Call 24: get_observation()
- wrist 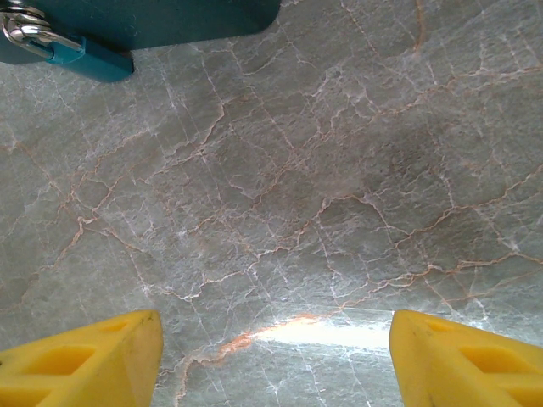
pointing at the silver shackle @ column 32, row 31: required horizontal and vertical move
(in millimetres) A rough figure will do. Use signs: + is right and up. [-88, +75]
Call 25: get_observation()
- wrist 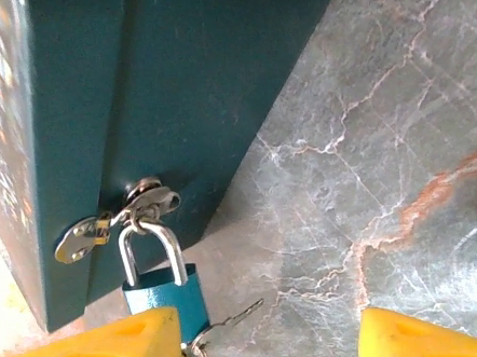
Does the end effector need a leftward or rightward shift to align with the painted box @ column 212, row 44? left
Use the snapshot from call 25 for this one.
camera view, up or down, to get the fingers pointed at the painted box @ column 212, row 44 up
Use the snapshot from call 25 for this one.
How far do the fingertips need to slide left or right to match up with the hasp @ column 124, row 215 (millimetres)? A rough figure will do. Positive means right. -43
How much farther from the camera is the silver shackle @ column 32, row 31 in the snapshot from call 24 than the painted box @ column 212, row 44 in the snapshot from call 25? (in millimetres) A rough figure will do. 28
